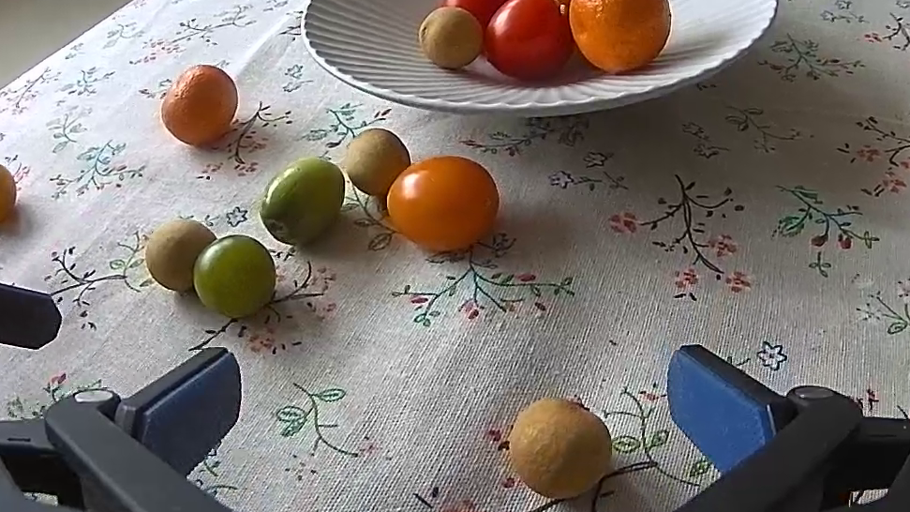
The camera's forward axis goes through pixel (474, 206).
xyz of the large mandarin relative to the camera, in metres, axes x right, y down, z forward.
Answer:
(0.062, -0.064, 0.249)
